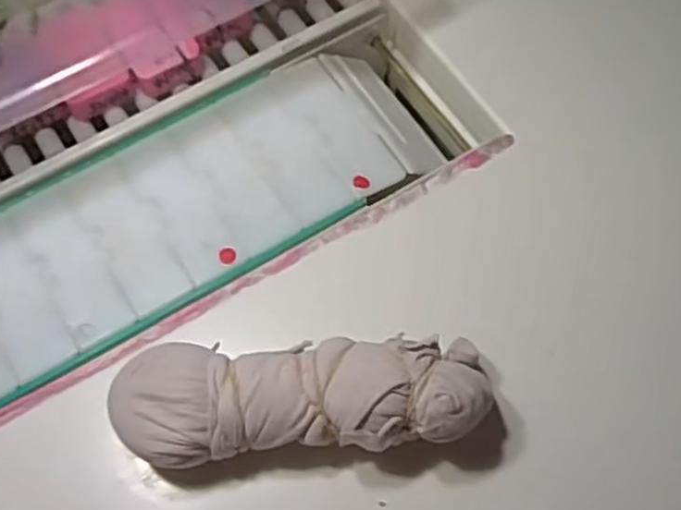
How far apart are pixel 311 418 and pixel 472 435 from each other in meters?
0.10

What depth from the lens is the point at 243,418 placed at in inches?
14.21

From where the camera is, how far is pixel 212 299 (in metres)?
0.44

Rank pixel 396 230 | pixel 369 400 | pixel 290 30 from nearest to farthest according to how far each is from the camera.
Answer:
pixel 369 400 → pixel 396 230 → pixel 290 30

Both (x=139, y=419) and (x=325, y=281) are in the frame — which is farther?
(x=325, y=281)

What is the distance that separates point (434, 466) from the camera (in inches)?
15.43

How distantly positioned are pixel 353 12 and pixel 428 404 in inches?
12.33

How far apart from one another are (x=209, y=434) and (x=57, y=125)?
25.9cm

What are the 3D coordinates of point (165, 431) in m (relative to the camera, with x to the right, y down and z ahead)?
(-0.088, 0.089, 0.357)

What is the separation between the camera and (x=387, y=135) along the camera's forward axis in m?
0.49

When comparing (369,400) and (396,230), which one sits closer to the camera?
(369,400)

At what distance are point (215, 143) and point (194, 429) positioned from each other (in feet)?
0.66

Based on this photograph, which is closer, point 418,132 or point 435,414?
point 435,414

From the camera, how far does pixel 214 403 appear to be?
0.36 m

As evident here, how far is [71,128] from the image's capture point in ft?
1.65

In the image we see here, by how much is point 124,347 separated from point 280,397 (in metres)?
0.12

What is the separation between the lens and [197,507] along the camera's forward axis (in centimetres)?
37.9

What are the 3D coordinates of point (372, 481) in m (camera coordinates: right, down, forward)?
(0.018, 0.126, 0.389)

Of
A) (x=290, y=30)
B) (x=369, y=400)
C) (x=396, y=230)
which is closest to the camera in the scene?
(x=369, y=400)

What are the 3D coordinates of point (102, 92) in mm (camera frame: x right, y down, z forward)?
(-156, -103, 495)

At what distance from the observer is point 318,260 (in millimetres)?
459

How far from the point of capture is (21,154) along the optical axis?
496 mm

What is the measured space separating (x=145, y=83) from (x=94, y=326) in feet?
0.56
